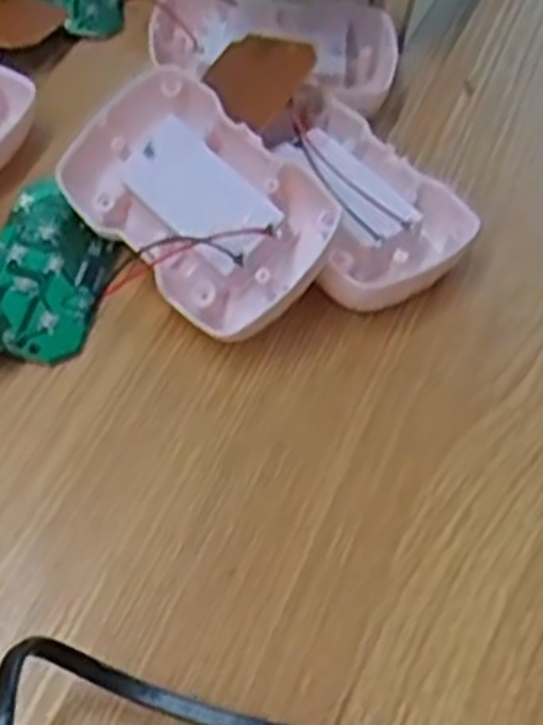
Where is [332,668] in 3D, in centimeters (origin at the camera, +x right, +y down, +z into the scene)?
(1.5, 7.6, 25.4)

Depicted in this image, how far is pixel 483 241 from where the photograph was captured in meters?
0.35

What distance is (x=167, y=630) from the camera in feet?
0.83

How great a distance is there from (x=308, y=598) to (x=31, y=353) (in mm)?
110

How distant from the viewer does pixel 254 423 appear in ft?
0.98

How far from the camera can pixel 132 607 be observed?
10.08 inches

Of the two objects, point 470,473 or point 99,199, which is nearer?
point 470,473

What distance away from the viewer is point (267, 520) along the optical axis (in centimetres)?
27.8

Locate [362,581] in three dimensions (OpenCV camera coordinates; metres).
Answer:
(0.023, 0.056, 0.268)

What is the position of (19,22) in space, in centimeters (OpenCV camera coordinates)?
(-9.6, -12.8, 40.1)

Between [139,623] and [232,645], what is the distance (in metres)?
0.02

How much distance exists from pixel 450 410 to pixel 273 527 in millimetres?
67

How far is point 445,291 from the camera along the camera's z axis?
1.120 feet

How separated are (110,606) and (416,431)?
0.337ft

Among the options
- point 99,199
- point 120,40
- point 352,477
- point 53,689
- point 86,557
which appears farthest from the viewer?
point 120,40

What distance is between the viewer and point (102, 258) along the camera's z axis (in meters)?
0.33

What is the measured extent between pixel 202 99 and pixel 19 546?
15.2cm

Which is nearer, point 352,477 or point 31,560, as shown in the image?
point 31,560

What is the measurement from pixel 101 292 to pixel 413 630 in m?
0.14

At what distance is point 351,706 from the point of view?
0.818 ft

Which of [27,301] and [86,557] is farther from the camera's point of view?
[27,301]

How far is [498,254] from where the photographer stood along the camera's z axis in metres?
0.35

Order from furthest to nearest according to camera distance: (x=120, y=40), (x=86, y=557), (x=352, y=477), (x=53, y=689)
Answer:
(x=120, y=40), (x=352, y=477), (x=86, y=557), (x=53, y=689)
